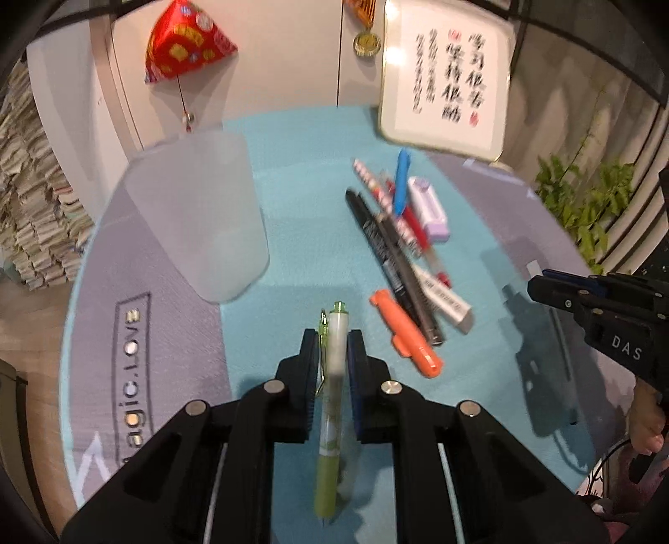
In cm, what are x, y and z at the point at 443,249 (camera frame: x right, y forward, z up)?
(9.2, 20.4, 2.0)

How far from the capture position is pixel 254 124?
325 mm

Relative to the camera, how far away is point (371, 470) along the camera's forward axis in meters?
0.111

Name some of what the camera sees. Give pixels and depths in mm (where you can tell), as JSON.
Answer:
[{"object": "frosted cup", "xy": [201, 218], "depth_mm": 109}, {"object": "framed calligraphy board", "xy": [448, 80], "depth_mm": 247}, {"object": "red ornament", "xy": [184, 42]}, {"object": "white eraser", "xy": [445, 299], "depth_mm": 165}, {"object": "green pen", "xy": [335, 377], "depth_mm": 118}, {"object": "blue pen", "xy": [402, 180], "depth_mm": 229}]

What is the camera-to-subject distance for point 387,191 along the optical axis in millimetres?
237

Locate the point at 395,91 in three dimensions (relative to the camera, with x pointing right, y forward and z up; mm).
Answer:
(77, 263, 234)

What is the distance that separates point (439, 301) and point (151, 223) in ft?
0.591

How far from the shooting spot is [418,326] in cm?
15.3

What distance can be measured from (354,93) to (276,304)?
0.590m

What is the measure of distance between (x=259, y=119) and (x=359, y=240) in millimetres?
288

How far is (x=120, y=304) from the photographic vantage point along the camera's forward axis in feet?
0.514

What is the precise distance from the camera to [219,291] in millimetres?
157

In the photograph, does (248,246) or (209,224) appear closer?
(209,224)

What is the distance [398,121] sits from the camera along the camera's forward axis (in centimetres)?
28.5

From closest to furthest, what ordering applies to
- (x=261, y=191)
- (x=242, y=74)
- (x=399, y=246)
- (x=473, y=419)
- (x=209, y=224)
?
1. (x=473, y=419)
2. (x=209, y=224)
3. (x=399, y=246)
4. (x=261, y=191)
5. (x=242, y=74)

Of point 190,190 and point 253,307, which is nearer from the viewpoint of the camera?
point 190,190

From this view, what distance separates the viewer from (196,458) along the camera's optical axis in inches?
1.74

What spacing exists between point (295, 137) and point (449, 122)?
20.9 centimetres
